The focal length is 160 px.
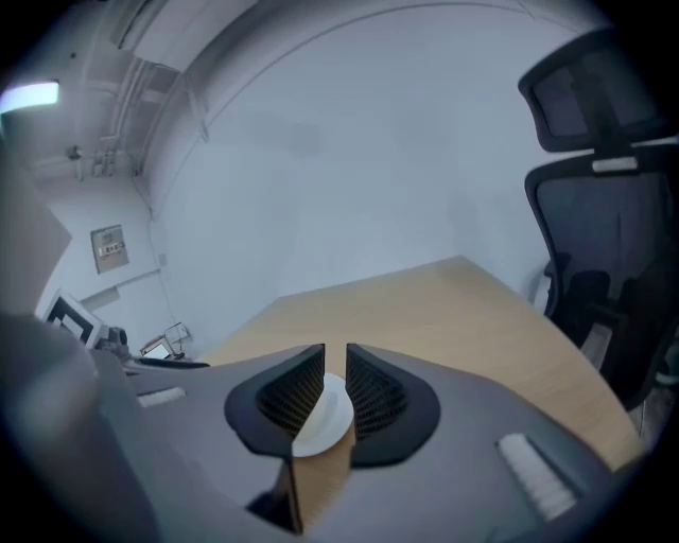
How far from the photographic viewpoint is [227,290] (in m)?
1.03

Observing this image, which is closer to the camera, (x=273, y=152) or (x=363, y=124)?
(x=363, y=124)

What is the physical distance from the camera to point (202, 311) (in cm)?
114.7

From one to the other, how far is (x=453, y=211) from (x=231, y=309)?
1.48m

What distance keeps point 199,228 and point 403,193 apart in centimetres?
139.8

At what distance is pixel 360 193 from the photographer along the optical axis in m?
0.64

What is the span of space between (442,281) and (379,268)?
0.29m

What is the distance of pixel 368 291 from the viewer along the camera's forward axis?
59.2 cm

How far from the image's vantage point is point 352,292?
0.63m

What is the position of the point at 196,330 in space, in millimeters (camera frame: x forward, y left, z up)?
(1055, 1209, -527)

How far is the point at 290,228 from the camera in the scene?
0.78m

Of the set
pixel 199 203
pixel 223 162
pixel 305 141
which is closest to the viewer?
pixel 305 141

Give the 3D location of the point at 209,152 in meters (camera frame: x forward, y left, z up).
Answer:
(0.809, 0.923, 0.832)

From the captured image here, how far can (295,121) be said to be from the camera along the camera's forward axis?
1.998 feet

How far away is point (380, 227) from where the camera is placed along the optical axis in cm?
65.3

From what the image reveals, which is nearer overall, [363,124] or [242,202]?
[363,124]

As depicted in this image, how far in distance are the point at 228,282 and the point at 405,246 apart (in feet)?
3.79

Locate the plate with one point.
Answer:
(321, 421)
